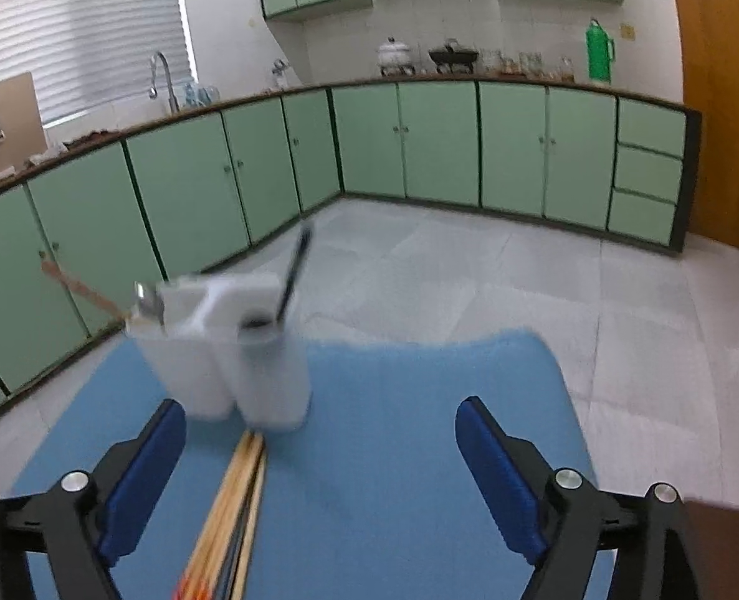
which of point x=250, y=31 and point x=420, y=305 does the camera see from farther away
Point x=250, y=31.

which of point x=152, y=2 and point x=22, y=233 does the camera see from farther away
Point x=152, y=2.

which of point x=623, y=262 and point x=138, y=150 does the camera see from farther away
Point x=623, y=262.

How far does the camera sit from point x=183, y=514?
Around 0.26 m.

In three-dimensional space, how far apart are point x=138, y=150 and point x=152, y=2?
About 1.17 m apart.

